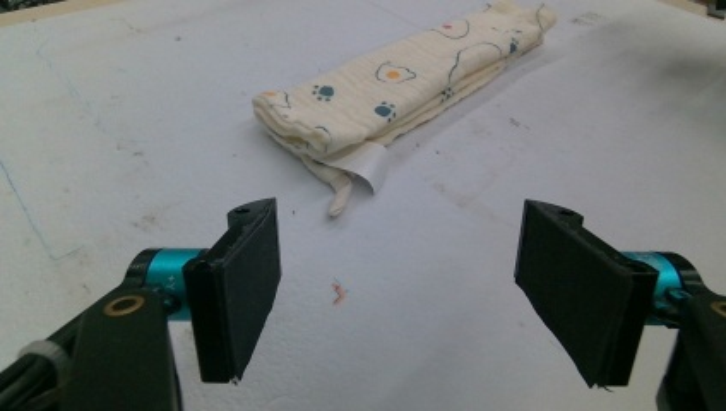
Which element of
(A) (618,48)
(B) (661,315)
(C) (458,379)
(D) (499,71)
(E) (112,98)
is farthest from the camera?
(A) (618,48)

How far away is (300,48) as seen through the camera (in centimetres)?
31.9

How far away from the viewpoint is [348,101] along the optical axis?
239mm

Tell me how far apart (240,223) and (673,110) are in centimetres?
37.0

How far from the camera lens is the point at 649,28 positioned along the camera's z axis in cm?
41.2

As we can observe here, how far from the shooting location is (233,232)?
84 mm

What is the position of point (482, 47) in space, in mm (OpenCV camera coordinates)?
(93, -125, 291)

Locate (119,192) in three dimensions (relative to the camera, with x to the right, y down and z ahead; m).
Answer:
(-0.135, -0.007, 0.205)

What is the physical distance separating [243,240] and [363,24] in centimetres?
33.3

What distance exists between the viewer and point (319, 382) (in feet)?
0.496

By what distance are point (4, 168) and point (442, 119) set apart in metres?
0.271

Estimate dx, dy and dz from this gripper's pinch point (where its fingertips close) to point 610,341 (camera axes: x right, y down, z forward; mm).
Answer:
(38, 19, -43)

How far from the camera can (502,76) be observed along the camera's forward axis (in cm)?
31.7

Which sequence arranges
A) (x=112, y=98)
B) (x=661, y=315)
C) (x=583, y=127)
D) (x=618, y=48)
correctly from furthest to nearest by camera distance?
(x=618, y=48) → (x=583, y=127) → (x=112, y=98) → (x=661, y=315)

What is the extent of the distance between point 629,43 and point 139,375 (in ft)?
1.606

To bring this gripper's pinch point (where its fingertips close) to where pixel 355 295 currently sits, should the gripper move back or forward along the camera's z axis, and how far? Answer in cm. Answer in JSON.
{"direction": "forward", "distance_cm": 6.4}

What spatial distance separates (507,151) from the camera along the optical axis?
25.4cm

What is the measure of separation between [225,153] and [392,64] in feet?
0.447

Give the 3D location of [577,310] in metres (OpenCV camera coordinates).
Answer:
(0.046, 0.023, 0.080)

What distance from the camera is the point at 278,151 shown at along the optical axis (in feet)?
0.773

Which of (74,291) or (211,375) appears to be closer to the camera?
(211,375)

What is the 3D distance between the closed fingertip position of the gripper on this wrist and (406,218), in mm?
97

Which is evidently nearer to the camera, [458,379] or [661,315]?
[661,315]

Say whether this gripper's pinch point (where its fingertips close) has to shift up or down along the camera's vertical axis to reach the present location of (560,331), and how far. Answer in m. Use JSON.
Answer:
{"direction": "down", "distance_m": 0.021}

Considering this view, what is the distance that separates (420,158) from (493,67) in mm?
123

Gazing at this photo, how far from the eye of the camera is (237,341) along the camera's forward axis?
7.5cm

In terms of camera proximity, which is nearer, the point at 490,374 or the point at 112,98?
the point at 490,374
